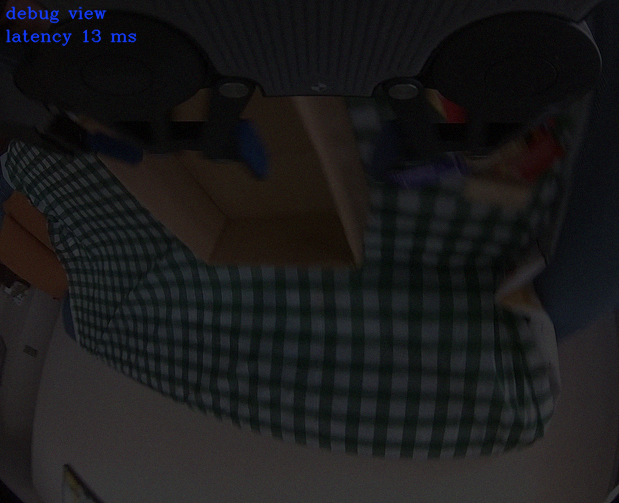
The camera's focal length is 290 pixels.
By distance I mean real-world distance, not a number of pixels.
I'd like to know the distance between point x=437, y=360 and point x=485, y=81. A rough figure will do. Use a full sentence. Measured in 3D, the distance from point x=437, y=360 to point x=485, y=81 is 54 cm.
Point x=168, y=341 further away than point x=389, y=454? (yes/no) Yes
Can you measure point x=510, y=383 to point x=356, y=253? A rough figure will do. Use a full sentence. Going straight from point x=510, y=383 to point x=356, y=253 covers 41 cm.
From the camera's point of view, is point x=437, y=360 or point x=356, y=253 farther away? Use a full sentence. Ranking point x=356, y=253 and point x=437, y=360 by depth, the farther comes out as point x=437, y=360.
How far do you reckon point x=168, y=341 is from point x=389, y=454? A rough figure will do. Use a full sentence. Going straight from point x=168, y=341 to point x=389, y=454 covers 67 cm.
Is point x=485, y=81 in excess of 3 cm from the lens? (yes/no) Yes
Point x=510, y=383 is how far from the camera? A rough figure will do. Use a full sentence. The depth of point x=510, y=383 is 41 cm.
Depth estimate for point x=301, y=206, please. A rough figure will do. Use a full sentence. From where the picture was taken, point x=301, y=206 is about 48 cm away.
